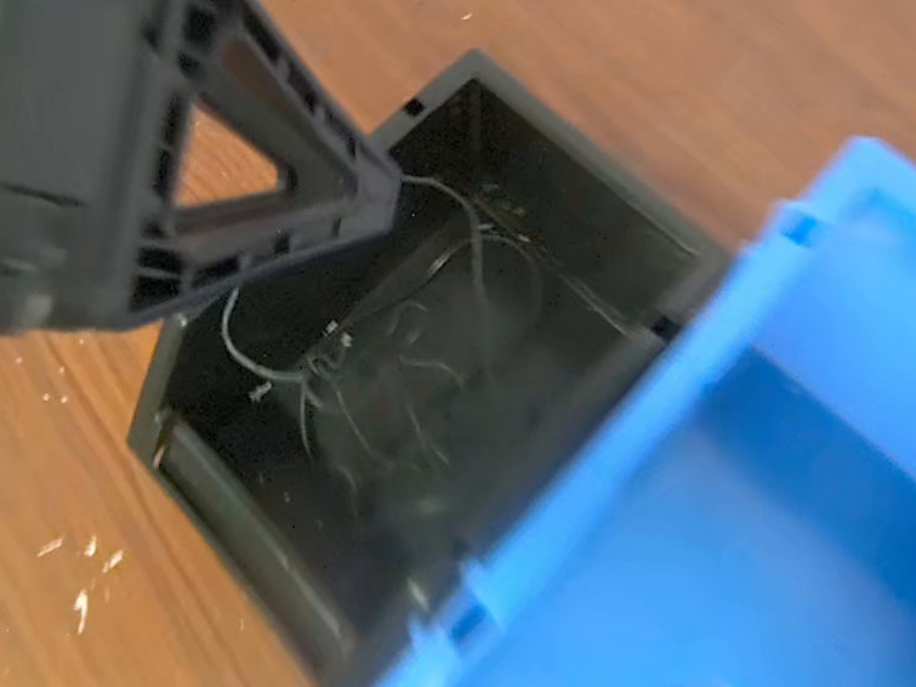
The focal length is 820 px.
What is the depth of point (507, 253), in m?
0.348
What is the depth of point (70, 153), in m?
0.126
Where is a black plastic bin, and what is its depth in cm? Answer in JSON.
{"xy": [360, 441], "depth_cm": 32.8}
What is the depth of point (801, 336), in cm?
30.1
